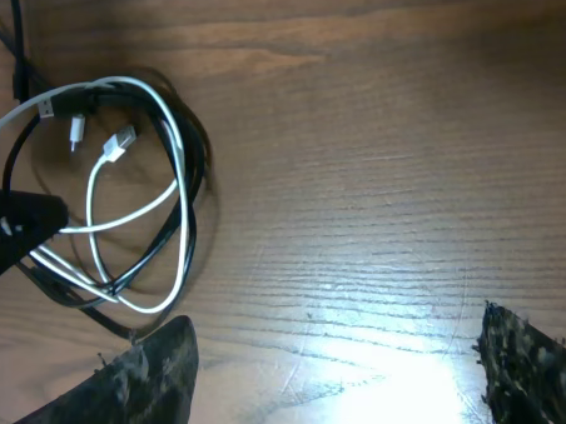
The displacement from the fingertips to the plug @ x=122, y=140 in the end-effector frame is 135 millimeters left, 3 millimeters up and 184 millimeters forward.
